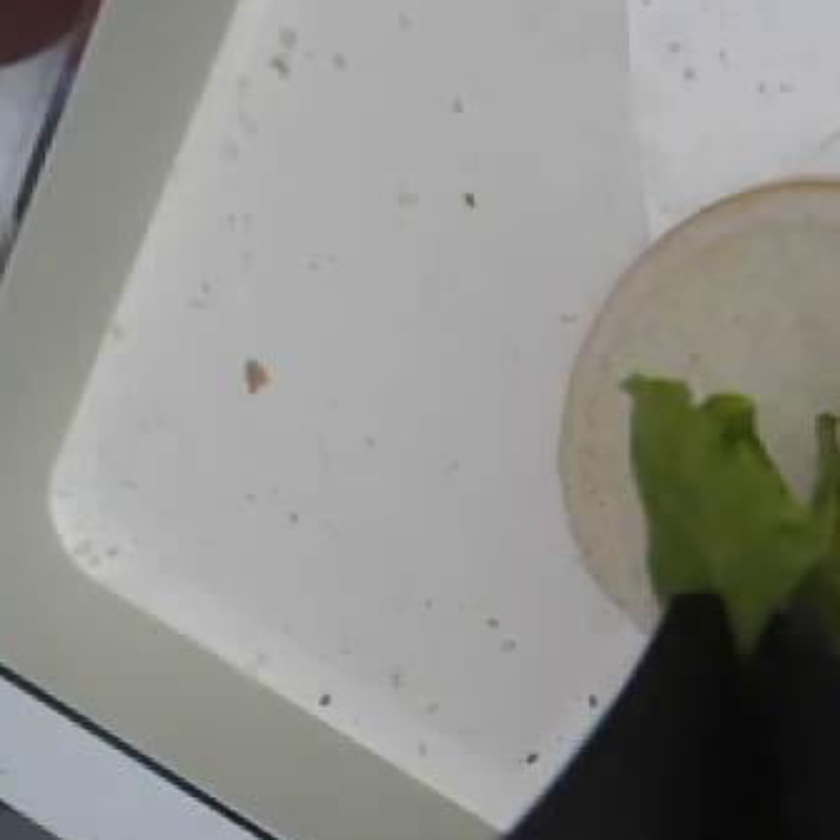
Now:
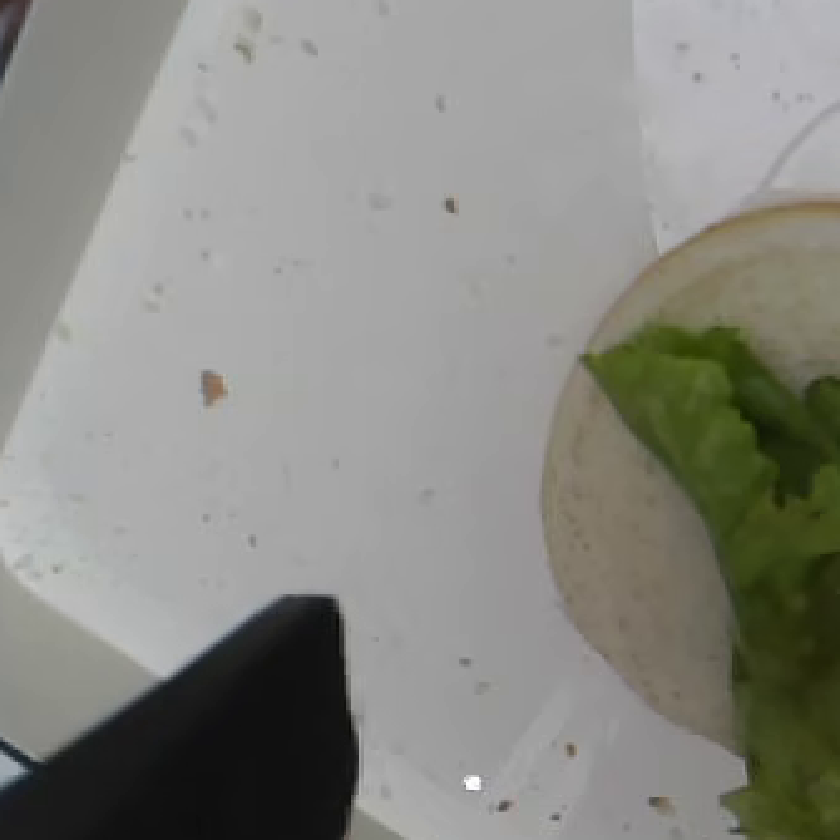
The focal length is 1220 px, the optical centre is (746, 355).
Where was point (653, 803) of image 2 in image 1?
hidden
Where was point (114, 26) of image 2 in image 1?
[164, 47]
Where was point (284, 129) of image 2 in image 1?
[318, 136]
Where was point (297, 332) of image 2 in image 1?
[332, 322]
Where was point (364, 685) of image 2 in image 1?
[400, 650]
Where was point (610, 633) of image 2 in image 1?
[626, 583]
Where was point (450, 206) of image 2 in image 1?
[468, 201]
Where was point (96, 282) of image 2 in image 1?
[148, 283]
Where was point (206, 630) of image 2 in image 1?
[253, 605]
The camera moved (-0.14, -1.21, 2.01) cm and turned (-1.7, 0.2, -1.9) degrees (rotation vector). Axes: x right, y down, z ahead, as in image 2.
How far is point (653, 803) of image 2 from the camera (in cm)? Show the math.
Match in image 1: hidden, so can't triangulate
Depth ≈ 22.9 cm
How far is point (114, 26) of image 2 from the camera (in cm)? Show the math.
Match in image 1: (164, 47)
Lens distortion: small
With the camera's turn undone = (164, 47) rotated by (1.7, -0.2, 1.9) degrees = (165, -12)
Shift in x = 165 - 114 = 51 px
Pixels from centre = 165 - 746 = -581 px
Depth = (focal length * move right - pixels from centre * move ahead) / shift = (1220 * (-0.14) - (-581) * 2.01) / 51 = (-170.8 - (-1167.81)) / 51 = 997.01 / 51 = 19.5 cm
